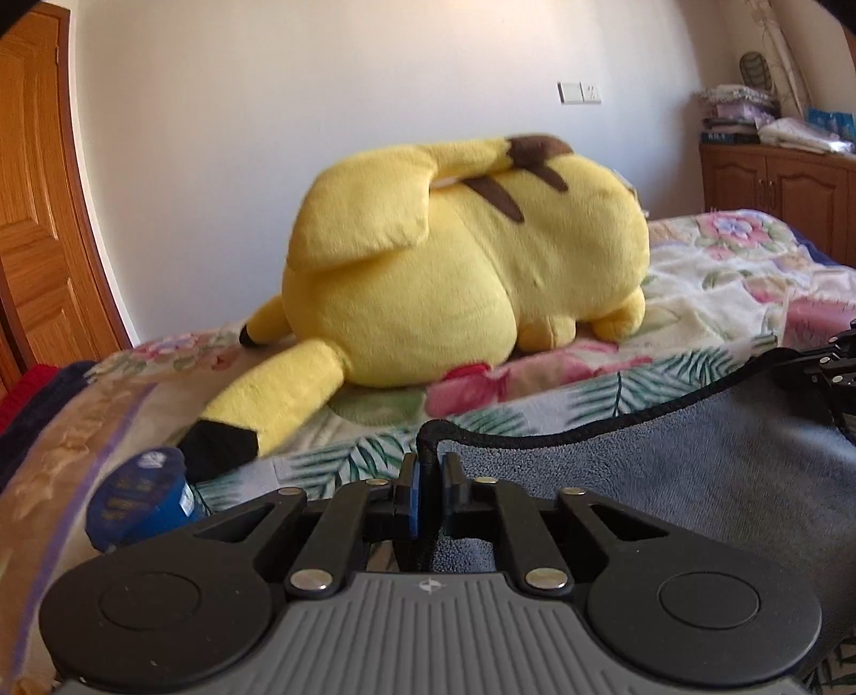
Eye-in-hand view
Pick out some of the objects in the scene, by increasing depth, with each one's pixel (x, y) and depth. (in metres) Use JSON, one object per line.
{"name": "blue package", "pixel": [150, 495], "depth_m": 0.151}
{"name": "yellow plush toy", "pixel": [407, 265], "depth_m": 0.316}
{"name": "wooden door", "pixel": [733, 179], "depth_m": 1.116}
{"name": "white wall switch", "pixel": [590, 91], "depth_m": 1.133}
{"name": "white wall switch", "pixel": [572, 93], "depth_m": 1.137}

